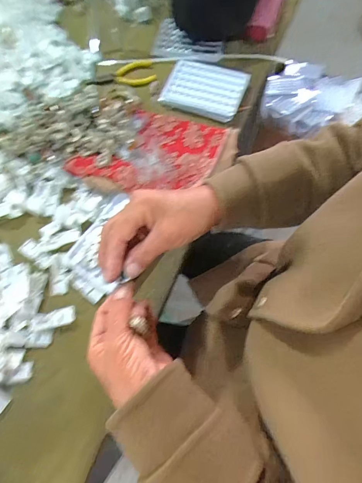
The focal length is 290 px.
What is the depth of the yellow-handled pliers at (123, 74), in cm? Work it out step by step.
Edges: (91, 82), (155, 74)
Actual size across the view ≈ 11.6 cm
Size in the image = √((155 - 91)² + (82 - 74)²) = 64 px
Depth = focal length · actual size / size in the image = 290 · 11.6 / 64 = 52.6 cm
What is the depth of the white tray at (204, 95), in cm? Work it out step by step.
Edges: (167, 78), (242, 100)
Actual size across the view ≈ 13.4 cm
Size in the image = √((242 - 167)² + (100 - 78)²) = 78 px
Depth = focal length · actual size / size in the image = 290 · 13.4 / 78 = 49.8 cm
